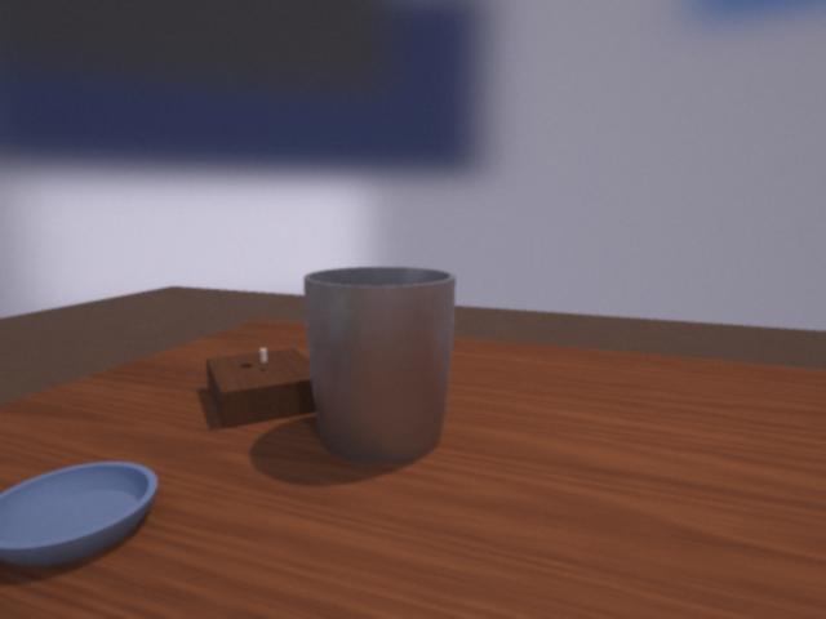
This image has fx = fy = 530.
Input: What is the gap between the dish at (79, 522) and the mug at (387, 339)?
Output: 9.9 centimeters.
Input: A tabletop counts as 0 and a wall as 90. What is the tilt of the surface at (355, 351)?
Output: 87 deg.
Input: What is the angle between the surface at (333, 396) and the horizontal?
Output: 85 deg.
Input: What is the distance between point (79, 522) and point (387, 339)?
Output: 18.1 centimeters.
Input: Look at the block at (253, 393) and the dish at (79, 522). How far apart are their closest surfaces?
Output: 8.4 centimeters.
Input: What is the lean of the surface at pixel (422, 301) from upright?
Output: 0 deg.
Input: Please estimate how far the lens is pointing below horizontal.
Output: 11 deg.
